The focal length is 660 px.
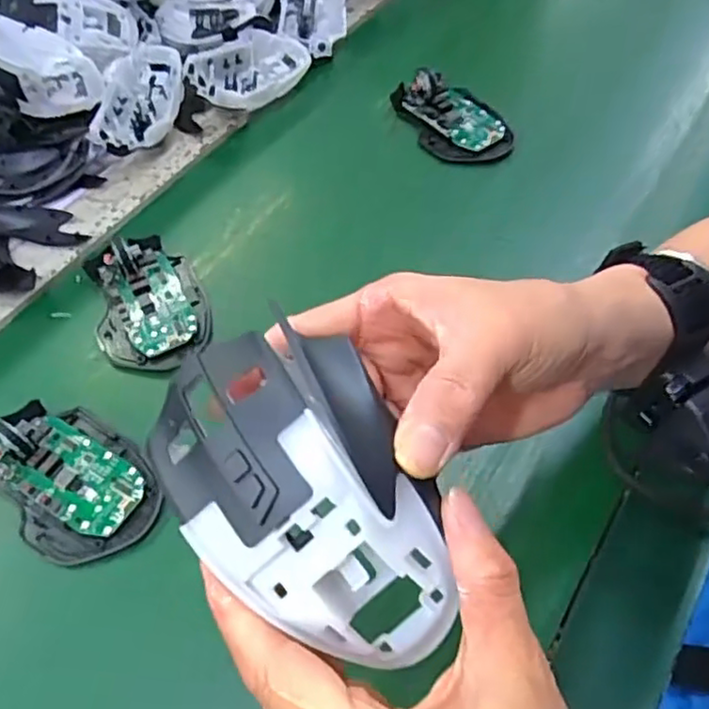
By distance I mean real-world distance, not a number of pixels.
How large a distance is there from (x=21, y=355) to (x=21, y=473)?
100 mm

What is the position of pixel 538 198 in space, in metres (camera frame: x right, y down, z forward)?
(0.260, -0.220, 0.927)

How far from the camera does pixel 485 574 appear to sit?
0.192 m

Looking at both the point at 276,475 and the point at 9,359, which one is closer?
the point at 276,475

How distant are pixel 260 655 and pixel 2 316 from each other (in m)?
0.372

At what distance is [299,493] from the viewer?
0.188 meters

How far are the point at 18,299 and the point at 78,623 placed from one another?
23.8cm

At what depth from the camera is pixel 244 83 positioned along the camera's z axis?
0.581m

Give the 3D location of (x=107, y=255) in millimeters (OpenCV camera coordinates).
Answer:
(-172, -69, 457)

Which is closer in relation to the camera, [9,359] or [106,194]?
[9,359]

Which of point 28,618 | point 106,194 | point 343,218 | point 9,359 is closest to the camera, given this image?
point 28,618

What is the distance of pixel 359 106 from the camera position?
29.13 inches

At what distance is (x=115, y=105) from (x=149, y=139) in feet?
0.191

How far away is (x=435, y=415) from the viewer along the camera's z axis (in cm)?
19.7

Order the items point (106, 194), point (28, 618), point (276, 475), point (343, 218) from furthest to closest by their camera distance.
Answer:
point (343, 218), point (106, 194), point (28, 618), point (276, 475)

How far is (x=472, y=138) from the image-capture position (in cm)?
52.4

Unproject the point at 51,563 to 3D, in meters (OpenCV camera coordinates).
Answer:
(-0.164, 0.113, 0.355)

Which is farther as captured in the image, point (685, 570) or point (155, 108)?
point (155, 108)

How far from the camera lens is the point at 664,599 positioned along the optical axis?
0.339 meters

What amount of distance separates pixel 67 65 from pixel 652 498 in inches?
20.44

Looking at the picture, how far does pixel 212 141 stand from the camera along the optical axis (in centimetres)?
56.1

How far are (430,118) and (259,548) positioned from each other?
1.456 feet

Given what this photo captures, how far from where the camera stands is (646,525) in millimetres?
357
